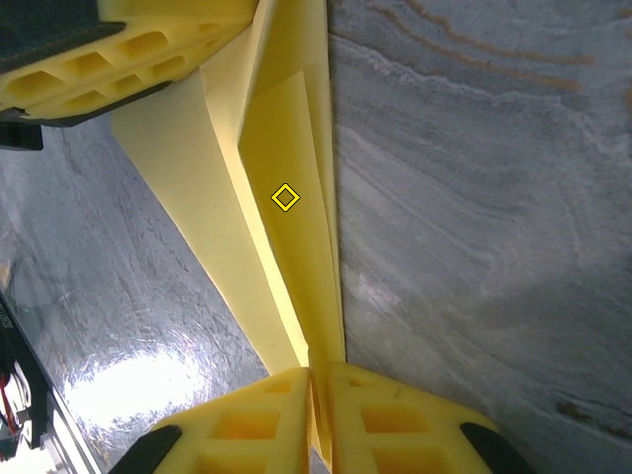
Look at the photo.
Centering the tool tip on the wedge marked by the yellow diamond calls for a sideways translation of 0.9 cm to the left.
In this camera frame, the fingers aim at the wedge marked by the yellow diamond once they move up.
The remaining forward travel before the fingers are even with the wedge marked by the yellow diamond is 2.2 cm.
